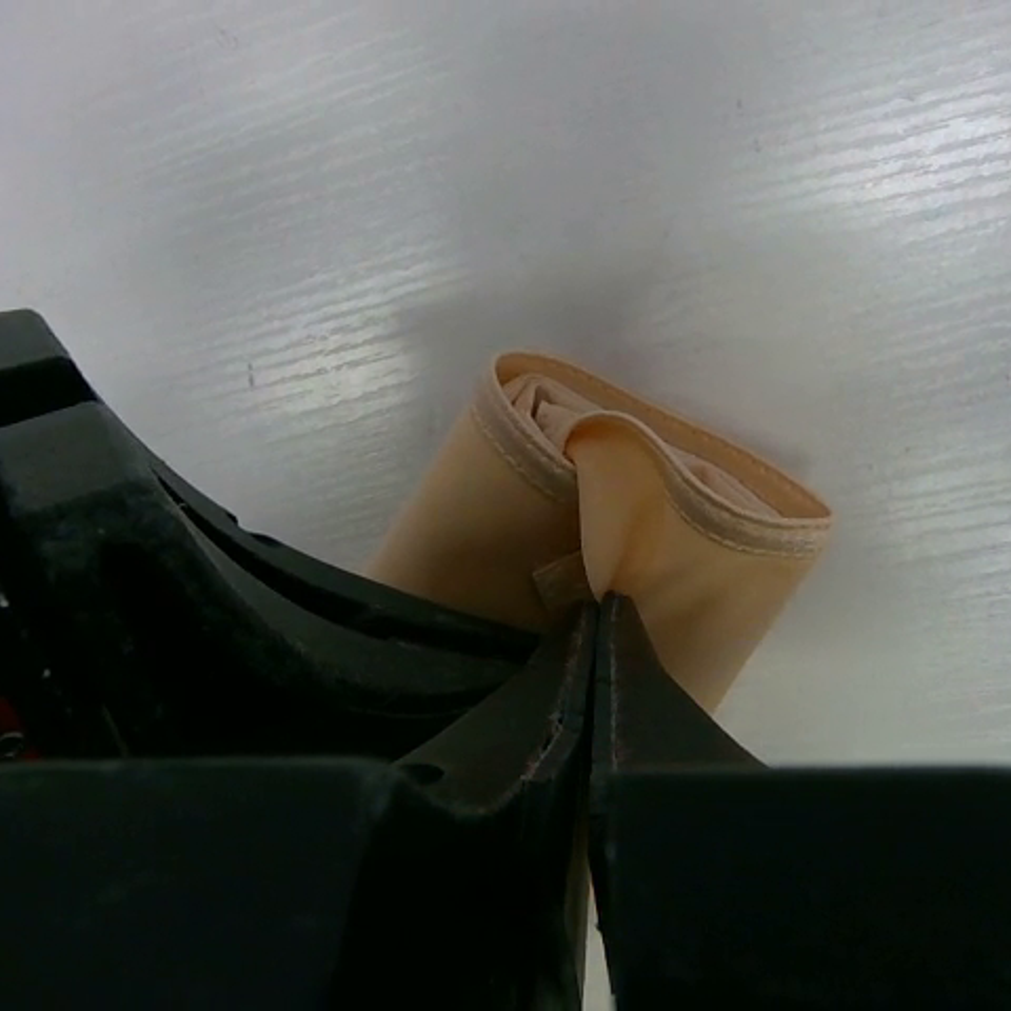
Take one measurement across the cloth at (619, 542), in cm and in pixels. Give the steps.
Physical span ≈ 6.8 cm
Edges: (441, 455), (773, 619)
Apparent span = √((773 - 441)² + (619 - 455)²) = 370 px
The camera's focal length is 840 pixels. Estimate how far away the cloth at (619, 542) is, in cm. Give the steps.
Distance = focal length × physical span / apparent span = 840 × 6.8 / 370 = 15.4 cm
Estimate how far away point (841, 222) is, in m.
0.147
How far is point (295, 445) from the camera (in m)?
0.182
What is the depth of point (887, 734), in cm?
17.3
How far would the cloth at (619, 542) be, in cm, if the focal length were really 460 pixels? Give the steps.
Distance = focal length × physical span / apparent span = 460 × 6.8 / 370 = 8.5 cm
